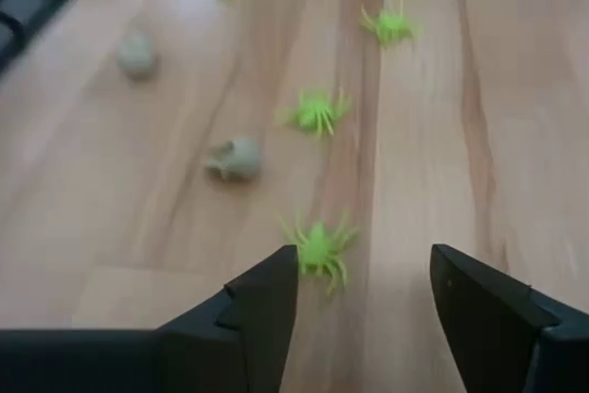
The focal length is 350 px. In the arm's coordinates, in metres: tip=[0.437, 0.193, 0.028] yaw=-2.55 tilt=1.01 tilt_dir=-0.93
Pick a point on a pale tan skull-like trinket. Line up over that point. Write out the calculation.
Pale tan skull-like trinket: at (236, 158)
Spot straight below the gripper: (362, 272)
Offset right in the image ≈ -0.043 m
Offset up in the image ≈ 0.037 m
Image right, in the arm's axes = (cos(yaw), sin(yaw)) = (cos(-2.55), sin(-2.55)) = (-0.830, -0.558)
Image up, in the arm's axes = (-sin(yaw), cos(yaw)) = (0.558, -0.830)
Move = offset right × image right + offset up × image up = -0.043 × (-0.830, -0.558) + 0.037 × (0.558, -0.830) = (0.056, -0.007) m
Goal = tip + move = (0.437, 0.193) + (0.056, -0.007) = (0.493, 0.186) m
Distance to move = √(0.056² + (-0.007)²) = 0.056 m
Lined up before moving (within 0.02 m)? 0.056 ≥ 0.02, so no
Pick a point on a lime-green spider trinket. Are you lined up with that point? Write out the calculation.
Lime-green spider trinket: at (320, 246)
Spot straight below the gripper: (362, 272)
Offset right in the image ≈ -0.013 m
Offset up in the image ≈ 0.009 m
Image right, in the arm's axes = (cos(yaw), sin(yaw)) = (cos(-2.55), sin(-2.55)) = (-0.830, -0.558)
Image up, in the arm's axes = (-sin(yaw), cos(yaw)) = (0.558, -0.830)
Move = offset right × image right + offset up × image up = -0.013 × (-0.830, -0.558) + 0.009 × (0.558, -0.830) = (0.016, 0.000) m
Goal = tip + move = (0.437, 0.193) + (0.016, 0.000) = (0.453, 0.193) m
Distance to move = √(0.016² + 0.000²) = 0.016 m
Lined up (within 0.02 m)? 0.016 < 0.02, so yes
